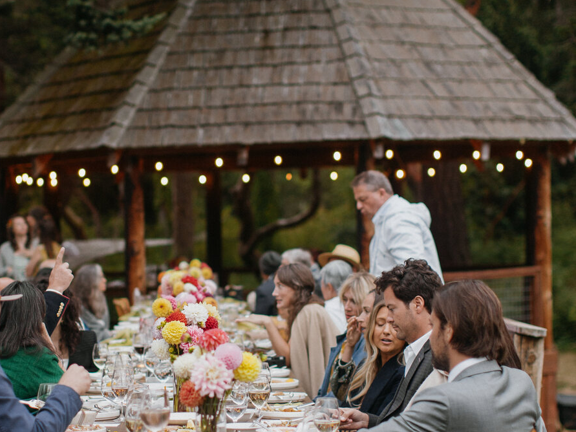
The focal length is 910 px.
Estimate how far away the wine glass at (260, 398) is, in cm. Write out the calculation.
Edges: (264, 371), (253, 420)
Real size ~ 22.0 cm
Size in pixels = sqrt((264 - 253)**2 + (420 - 371)**2) = 50 px
Distance = focal length * real size / size in pixels = 910 * 22.0 / 50 = 400.4 cm
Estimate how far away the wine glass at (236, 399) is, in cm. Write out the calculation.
Edges: (245, 383), (228, 417)
Real size ~ 16.9 cm
Size in pixels = sqrt((245 - 228)**2 + (417 - 383)**2) = 38 px
Distance = focal length * real size / size in pixels = 910 * 16.9 / 38 = 404.7 cm
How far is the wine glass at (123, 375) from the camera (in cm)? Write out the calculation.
Edges: (126, 354), (119, 404)
Real size ~ 24.5 cm
Size in pixels = sqrt((126 - 119)**2 + (404 - 354)**2) = 50 px
Distance = focal length * real size / size in pixels = 910 * 24.5 / 50 = 445.9 cm
